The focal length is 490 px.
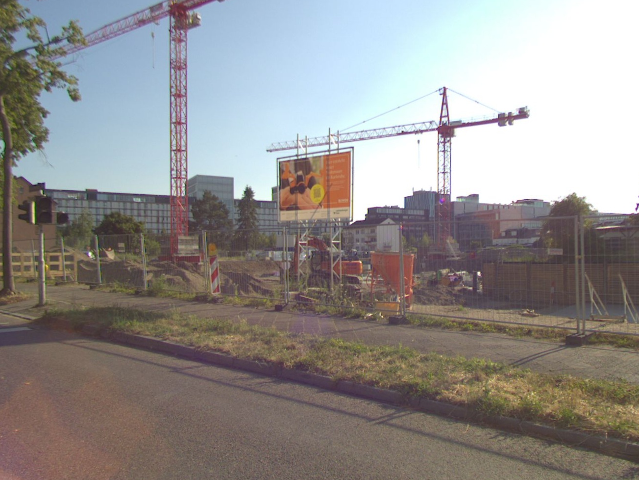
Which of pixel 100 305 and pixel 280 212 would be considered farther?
pixel 280 212

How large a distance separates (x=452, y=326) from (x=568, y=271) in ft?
116

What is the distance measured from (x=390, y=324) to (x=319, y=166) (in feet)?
22.6

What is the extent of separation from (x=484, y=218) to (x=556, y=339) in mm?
2301

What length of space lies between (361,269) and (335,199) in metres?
29.4

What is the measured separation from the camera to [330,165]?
14.8m

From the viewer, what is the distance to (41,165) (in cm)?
1764

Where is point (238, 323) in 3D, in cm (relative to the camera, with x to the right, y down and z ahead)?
(-146, 149, 906)

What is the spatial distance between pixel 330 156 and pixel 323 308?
5.15 meters

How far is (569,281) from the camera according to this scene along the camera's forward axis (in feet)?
129

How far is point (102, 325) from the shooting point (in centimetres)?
1015

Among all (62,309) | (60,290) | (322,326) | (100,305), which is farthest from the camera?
(60,290)

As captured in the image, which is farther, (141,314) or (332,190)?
(332,190)

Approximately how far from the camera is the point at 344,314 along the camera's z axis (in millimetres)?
10911

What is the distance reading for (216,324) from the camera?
9355mm

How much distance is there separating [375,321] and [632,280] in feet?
114

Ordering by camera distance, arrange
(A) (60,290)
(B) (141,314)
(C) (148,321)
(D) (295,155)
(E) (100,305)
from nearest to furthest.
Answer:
(C) (148,321) → (B) (141,314) → (E) (100,305) → (D) (295,155) → (A) (60,290)

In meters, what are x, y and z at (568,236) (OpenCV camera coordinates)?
(21.03, -0.28, 40.03)

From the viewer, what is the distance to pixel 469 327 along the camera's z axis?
349 inches

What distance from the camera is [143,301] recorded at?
14.5 metres

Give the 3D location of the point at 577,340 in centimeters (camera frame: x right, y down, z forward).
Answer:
(398, 150, 727)

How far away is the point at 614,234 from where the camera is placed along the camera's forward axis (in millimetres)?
45472
